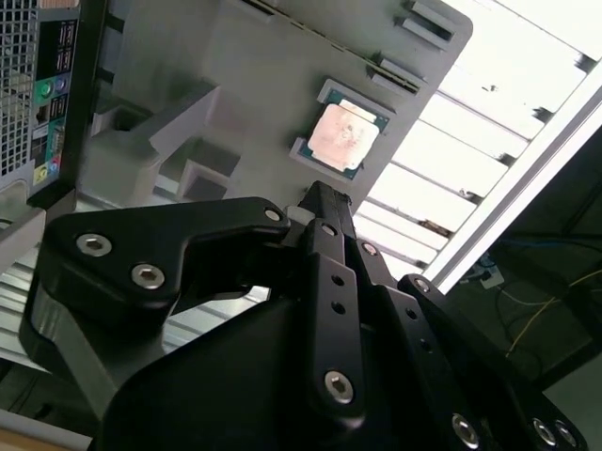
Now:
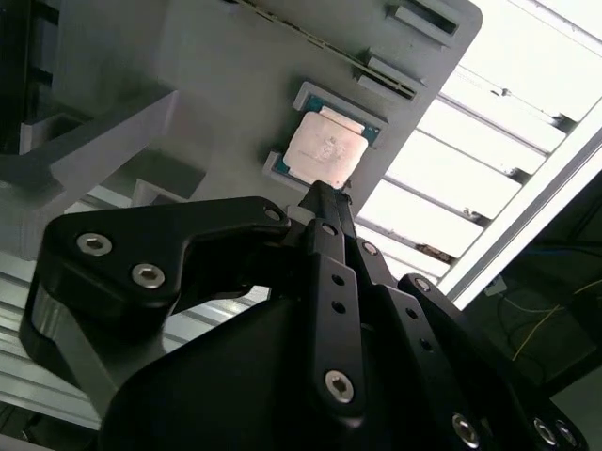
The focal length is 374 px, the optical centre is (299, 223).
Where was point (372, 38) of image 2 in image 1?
[384, 44]
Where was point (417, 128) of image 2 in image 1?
[419, 118]
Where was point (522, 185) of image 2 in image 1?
[508, 167]
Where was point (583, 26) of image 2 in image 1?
[555, 34]
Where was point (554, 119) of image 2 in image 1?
[534, 111]
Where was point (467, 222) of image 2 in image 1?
[463, 200]
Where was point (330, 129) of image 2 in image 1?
[348, 118]
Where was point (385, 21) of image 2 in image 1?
[394, 29]
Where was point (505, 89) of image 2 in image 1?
[493, 86]
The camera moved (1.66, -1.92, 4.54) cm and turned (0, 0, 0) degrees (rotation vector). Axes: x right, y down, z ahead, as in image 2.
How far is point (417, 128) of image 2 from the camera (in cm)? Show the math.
Match in image 1: (419, 118)
Lens distortion: small
With the camera's turn undone = (419, 118) rotated by (0, 0, 0) degrees = (419, 118)
Parallax in y = 118 - 128 = -10 px
Pixels from centre = 118 - 223 = -105 px
Depth = (focal length * move down - pixels from centre * move ahead) / parallax = (374 * (-1.92) - (-105) * 4.54) / (-10) = (-718.08 - (-476.7)) / (-10) = -241.38 / (-10) = 24.1 cm
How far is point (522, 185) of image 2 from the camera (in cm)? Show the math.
Match in image 1: (508, 167)
Lens distortion: small
With the camera's turn undone = (508, 167) rotated by (0, 0, 0) degrees = (508, 167)
Parallax in y = 167 - 185 = -18 px
Pixels from centre = 167 - 223 = -56 px
Depth = (focal length * move down - pixels from centre * move ahead) / parallax = (374 * (-1.92) - (-56) * 4.54) / (-18) = (-718.08 - (-254.24)) / (-18) = -463.84 / (-18) = 25.8 cm
